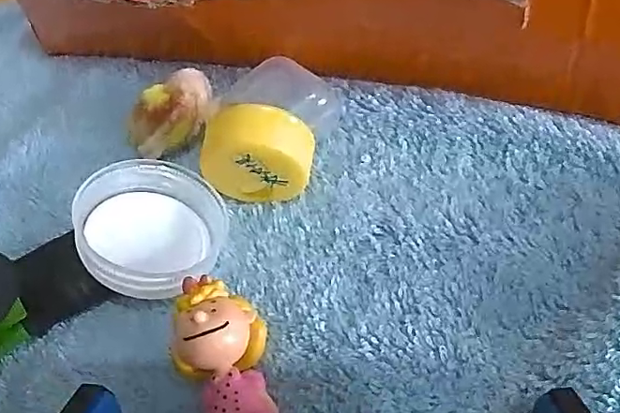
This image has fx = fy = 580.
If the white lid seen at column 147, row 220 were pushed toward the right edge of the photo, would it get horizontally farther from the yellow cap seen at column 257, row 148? No
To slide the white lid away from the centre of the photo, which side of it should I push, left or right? Right
